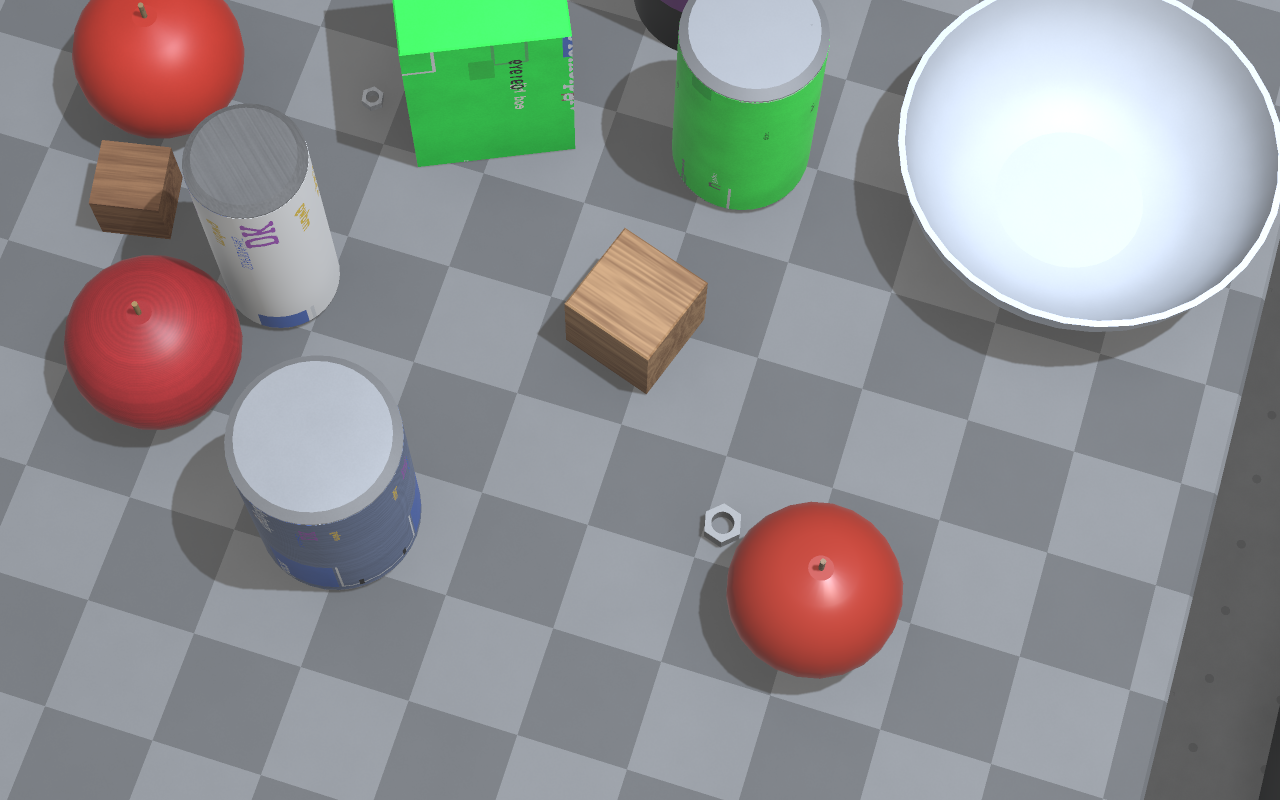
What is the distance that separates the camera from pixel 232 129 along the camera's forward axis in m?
1.00

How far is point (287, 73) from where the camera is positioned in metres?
1.16

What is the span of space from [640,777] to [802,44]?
1.075 ft

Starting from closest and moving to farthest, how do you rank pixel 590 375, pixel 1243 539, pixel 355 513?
pixel 355 513, pixel 590 375, pixel 1243 539

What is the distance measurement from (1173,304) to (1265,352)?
2.658 ft

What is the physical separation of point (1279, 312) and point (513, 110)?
954 mm

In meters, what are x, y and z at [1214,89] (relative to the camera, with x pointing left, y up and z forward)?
(-0.271, 0.146, 1.125)

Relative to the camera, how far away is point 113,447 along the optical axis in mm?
1097

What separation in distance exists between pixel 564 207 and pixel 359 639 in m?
0.23

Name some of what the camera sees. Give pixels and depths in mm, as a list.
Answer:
- cube [136,189]: 1105 mm
- bowl [1090,158]: 1148 mm

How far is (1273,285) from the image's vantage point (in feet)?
6.17

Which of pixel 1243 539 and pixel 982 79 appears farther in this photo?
pixel 1243 539

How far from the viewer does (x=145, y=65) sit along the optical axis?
42.81 inches

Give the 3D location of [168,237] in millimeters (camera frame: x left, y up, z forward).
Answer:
(223, 77, 1130)

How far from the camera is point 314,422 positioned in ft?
3.23

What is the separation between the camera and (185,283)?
3.456 feet

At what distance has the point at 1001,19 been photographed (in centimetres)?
112.6

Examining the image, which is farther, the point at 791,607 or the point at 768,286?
the point at 768,286
